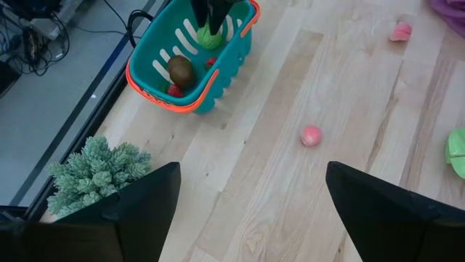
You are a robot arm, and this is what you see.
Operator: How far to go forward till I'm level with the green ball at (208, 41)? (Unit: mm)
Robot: About 396 mm.
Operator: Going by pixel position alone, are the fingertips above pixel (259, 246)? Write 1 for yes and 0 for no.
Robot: 1.
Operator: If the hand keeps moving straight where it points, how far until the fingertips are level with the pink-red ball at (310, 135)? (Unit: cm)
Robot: About 24.5 cm.
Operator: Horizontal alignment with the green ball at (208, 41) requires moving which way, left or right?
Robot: Left.
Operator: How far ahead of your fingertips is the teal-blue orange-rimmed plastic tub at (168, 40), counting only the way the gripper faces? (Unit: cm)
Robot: About 38.3 cm.
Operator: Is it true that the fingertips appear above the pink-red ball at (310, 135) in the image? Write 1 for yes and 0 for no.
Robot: 0.
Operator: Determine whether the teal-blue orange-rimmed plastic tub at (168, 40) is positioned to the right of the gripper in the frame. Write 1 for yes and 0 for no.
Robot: 0
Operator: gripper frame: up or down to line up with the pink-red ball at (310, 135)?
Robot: Down.
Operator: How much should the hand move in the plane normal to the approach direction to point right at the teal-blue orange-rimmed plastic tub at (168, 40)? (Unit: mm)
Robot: 136 mm to the left; 69 mm up.
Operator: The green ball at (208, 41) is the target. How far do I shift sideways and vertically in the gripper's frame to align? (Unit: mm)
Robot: 61 mm to the left; 68 mm up.
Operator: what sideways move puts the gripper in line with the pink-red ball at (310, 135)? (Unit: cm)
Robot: 10.7 cm to the right.
